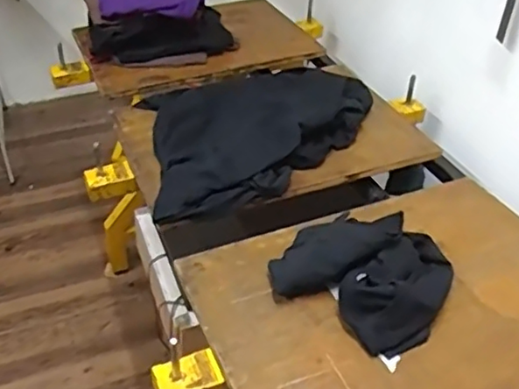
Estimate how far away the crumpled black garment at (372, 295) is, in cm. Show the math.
Edges: (297, 233), (437, 317)
Physical size ~ 24.9 cm
Size in pixels = sqrt((437 - 297)**2 + (317 - 233)**2) = 163 px
Focal length ~ 600 px
Depth = focal length * physical size / size in pixels = 600 * 24.9 / 163 = 91.7 cm
